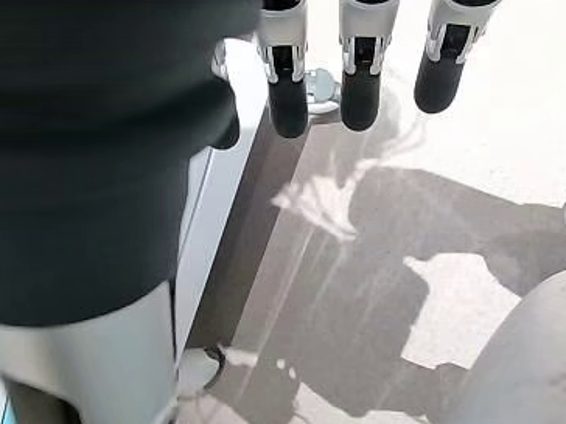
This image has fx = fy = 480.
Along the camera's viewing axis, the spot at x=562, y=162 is 0.598 metres out.
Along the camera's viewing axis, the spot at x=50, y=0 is 0.049 metres out.
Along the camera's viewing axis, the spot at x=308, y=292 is 0.841 metres out.
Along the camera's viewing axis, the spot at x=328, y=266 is 0.814 metres out.
